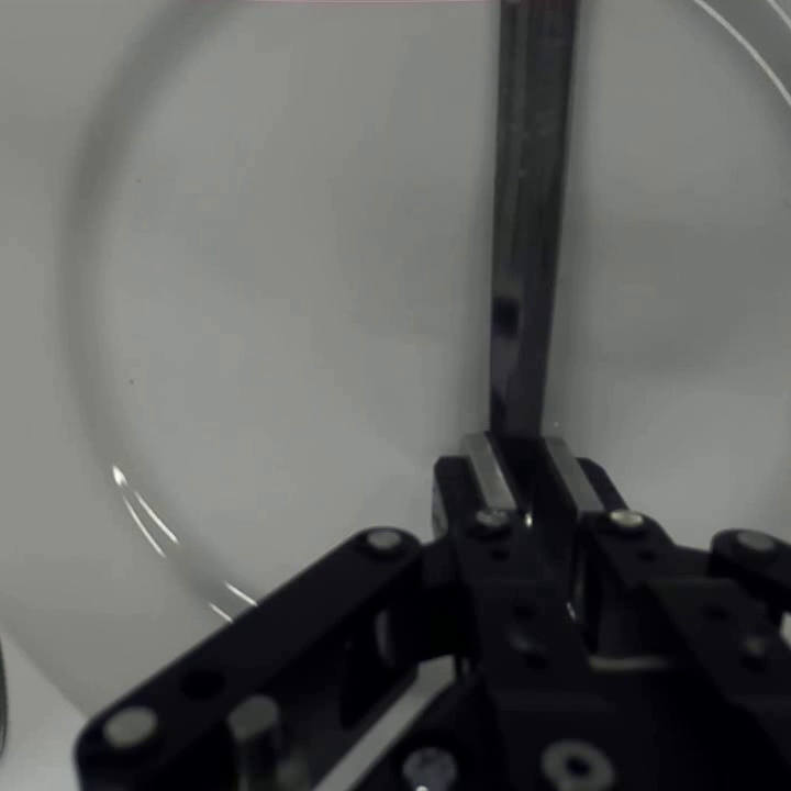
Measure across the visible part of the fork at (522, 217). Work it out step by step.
Actual span ≈ 1.4 cm
Endpoints: (493, 217), (561, 219)
Span in pixels = √((561 - 493)² + (219 - 217)²) = 68 px
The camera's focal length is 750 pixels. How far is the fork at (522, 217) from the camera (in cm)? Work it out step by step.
Depth = focal length · actual span / span in pixels = 750 · 1.4 / 68 = 15.4 cm
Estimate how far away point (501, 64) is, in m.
0.158
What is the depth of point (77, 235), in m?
0.180
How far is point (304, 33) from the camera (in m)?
0.165
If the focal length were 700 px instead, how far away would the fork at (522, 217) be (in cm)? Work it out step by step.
Depth = focal length · actual span / span in pixels = 700 · 1.4 / 68 = 14.4 cm
